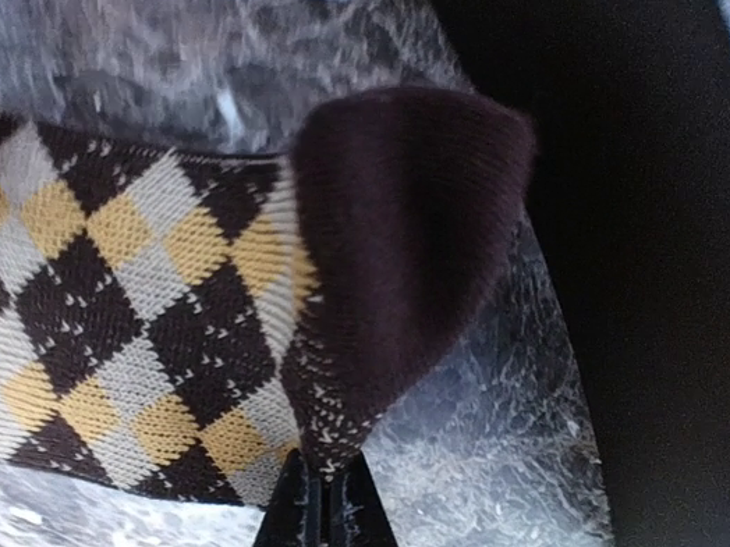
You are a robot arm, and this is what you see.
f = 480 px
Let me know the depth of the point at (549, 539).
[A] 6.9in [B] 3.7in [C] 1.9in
[A]
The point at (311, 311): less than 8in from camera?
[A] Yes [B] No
[A]
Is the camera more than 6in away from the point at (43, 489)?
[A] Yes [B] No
[B]
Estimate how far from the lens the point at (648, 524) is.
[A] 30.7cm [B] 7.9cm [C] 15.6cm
[C]
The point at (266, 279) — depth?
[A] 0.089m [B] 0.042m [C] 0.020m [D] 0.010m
[A]
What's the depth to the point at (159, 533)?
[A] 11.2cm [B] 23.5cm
[A]
